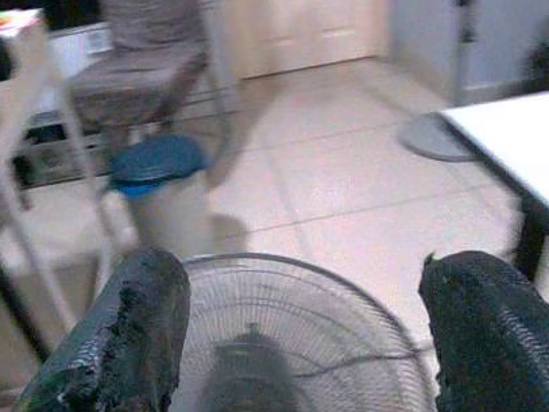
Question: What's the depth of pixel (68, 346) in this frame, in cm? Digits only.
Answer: 6.7

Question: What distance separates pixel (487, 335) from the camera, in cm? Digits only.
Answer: 7.4

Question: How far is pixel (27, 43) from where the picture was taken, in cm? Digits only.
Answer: 101.5

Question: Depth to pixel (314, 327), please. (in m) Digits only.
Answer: 0.649

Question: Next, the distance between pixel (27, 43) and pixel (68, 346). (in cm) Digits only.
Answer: 108.8

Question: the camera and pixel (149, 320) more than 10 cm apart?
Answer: No

